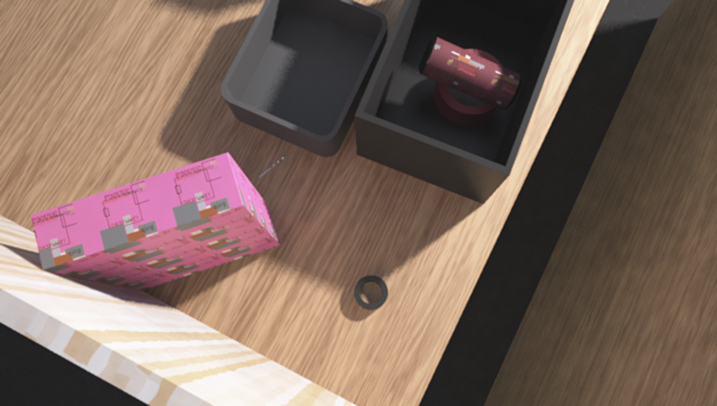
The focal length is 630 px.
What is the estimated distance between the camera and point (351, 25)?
96.0cm

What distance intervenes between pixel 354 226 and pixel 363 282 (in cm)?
8.5

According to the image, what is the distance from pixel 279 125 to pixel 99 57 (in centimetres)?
33.0

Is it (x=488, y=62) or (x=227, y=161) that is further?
(x=488, y=62)

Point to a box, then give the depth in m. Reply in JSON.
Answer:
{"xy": [157, 227], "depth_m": 0.628}

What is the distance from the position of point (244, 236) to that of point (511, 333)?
36.71 inches

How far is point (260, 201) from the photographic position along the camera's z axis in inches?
32.36

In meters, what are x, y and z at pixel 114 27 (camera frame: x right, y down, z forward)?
(-0.381, -0.274, 0.982)

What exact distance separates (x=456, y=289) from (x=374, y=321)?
125 mm

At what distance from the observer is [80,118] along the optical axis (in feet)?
3.121

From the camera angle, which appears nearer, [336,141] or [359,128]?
[359,128]

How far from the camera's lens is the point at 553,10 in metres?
0.912

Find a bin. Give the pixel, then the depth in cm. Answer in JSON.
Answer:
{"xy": [306, 70], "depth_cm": 96.0}

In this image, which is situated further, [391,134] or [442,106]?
[442,106]

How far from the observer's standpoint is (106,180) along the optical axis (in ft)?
3.054

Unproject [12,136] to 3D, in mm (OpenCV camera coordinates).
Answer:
(-521, -100, 947)

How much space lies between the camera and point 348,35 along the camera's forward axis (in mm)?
971

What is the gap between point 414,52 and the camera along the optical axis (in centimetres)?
96.4

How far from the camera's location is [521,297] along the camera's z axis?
1.525 metres
